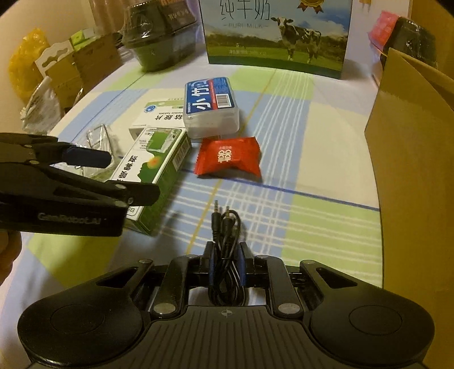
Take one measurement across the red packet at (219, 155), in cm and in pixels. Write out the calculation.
Actual span ≈ 6.4 cm
Endpoints: (198, 155), (259, 157)
Span in the image = sqrt((259 - 198)^2 + (157 - 155)^2) = 61 px
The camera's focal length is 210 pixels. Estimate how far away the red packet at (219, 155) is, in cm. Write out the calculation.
Distance from the camera = focal length * actual span / span in the image = 210 * 6.4 / 61 = 22.0 cm
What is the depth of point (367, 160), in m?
0.213
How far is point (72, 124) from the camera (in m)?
0.330
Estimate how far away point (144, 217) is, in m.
0.174
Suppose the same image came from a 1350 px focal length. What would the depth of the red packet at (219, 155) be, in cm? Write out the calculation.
Distance from the camera = focal length * actual span / span in the image = 1350 * 6.4 / 61 = 141.6 cm
